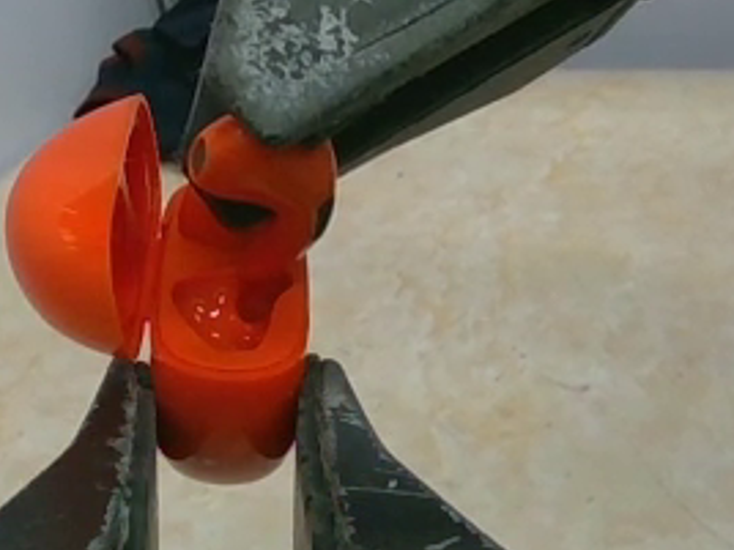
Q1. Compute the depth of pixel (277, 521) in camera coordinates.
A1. That's 493 mm.

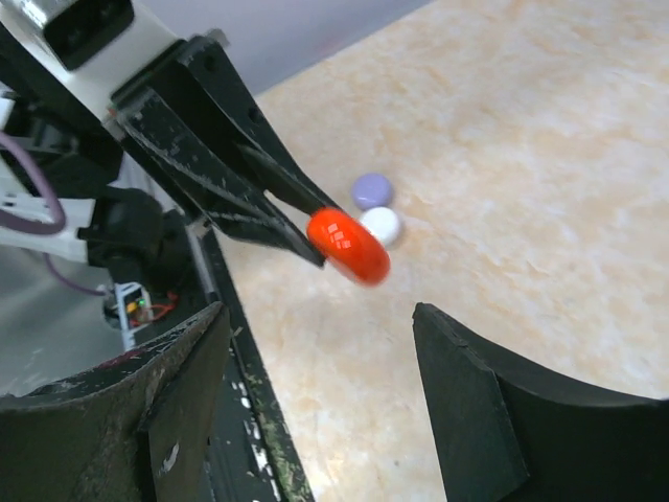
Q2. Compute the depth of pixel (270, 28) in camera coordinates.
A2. That's 655 mm.

